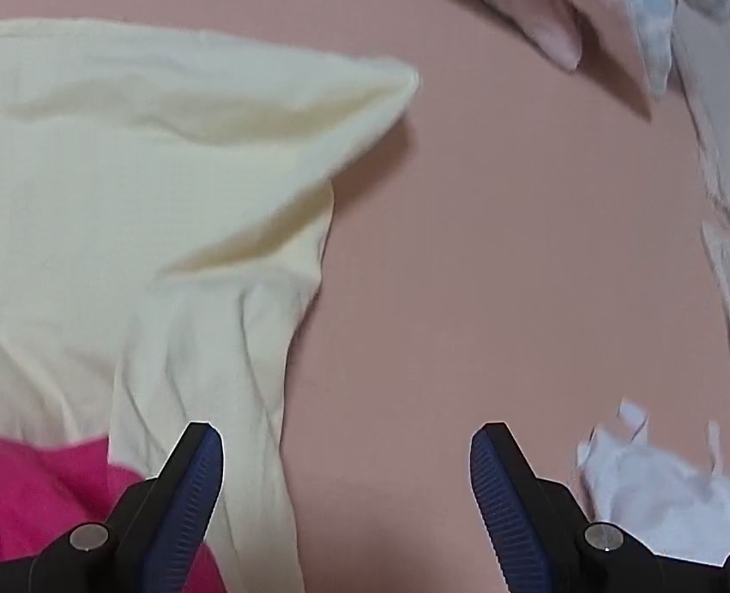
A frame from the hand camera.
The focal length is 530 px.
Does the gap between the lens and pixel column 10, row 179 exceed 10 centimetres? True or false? true
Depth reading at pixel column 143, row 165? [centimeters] 31.5
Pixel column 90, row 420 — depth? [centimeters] 25.2
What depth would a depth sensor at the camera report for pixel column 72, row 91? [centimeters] 30.9
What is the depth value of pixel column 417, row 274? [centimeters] 35.4
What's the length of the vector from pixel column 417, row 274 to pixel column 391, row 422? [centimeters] 10.3
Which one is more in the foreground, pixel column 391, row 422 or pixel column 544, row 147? pixel column 391, row 422
